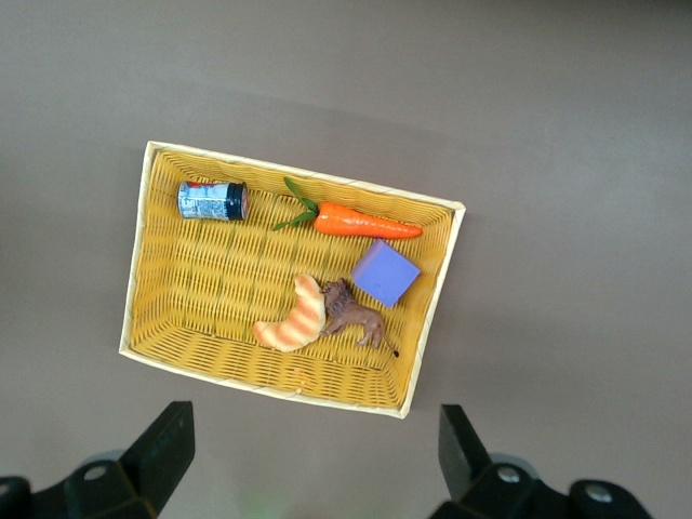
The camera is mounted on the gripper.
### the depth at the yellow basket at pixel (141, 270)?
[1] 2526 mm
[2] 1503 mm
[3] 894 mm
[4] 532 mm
4

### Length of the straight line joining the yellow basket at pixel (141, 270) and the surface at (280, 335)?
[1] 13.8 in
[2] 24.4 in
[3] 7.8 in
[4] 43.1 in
3

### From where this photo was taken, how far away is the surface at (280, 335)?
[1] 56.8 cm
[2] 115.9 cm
1

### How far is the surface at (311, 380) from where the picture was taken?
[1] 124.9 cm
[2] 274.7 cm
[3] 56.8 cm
3

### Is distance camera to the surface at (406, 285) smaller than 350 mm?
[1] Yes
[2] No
2

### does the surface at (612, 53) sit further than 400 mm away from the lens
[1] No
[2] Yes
2

